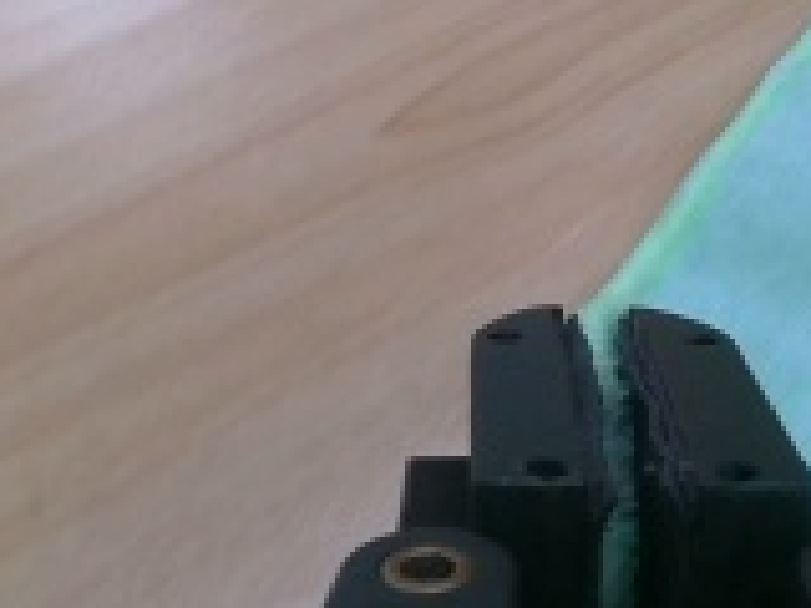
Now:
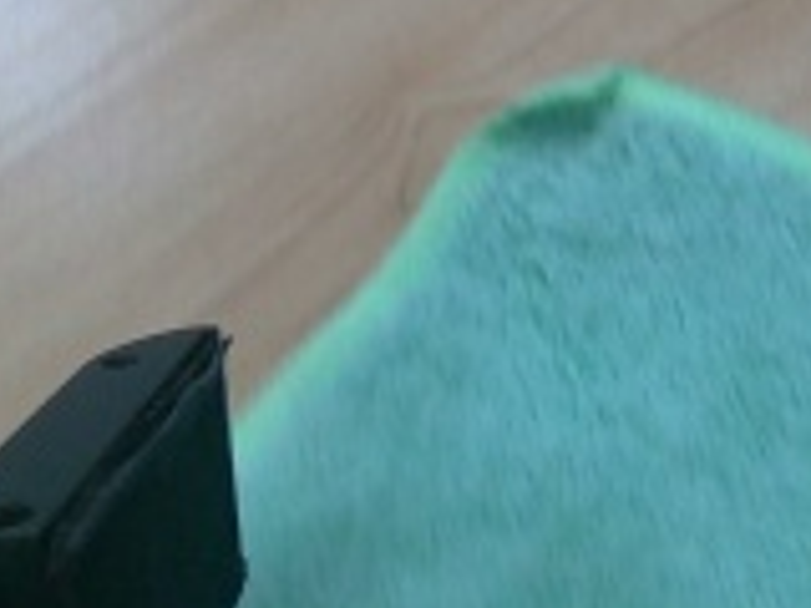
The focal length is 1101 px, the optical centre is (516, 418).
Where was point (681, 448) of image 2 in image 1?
out of view
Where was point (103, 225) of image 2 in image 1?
out of view
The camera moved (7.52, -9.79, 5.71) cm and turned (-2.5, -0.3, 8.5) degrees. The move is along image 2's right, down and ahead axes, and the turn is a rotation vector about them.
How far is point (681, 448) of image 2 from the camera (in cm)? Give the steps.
Match in image 1: out of view, so can't triangulate
Depth ≈ 15.3 cm
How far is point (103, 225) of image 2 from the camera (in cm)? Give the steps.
Match in image 1: out of view, so can't triangulate
Depth ≈ 16.9 cm
